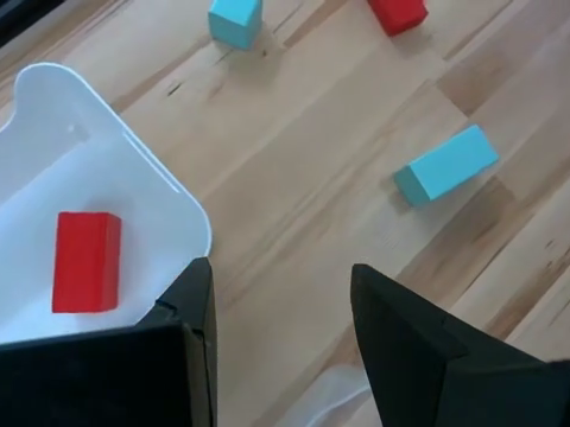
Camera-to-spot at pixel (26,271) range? 25.0 centimeters
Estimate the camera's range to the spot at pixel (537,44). 31.4 centimeters
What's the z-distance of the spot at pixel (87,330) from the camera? 24.9 centimeters
